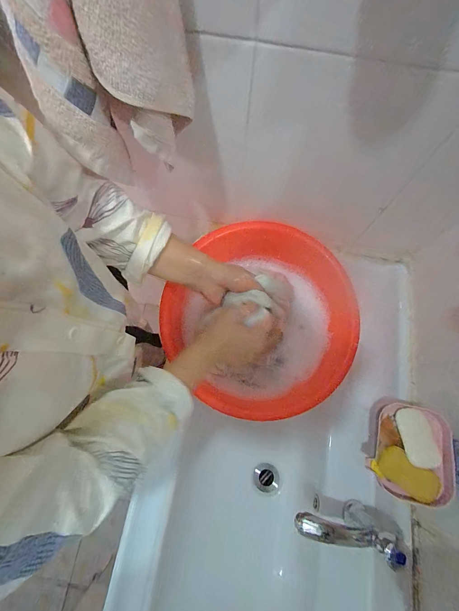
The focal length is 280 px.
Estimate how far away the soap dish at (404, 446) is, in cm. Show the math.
Edge pixels: (411, 403), (411, 503)
Real span ≈ 14.8 cm
Span in pixels = 503 − 403 = 100 px
Distance from the camera = focal length × real span ÷ span in pixels = 280 × 14.8 ÷ 100 = 41.4 cm
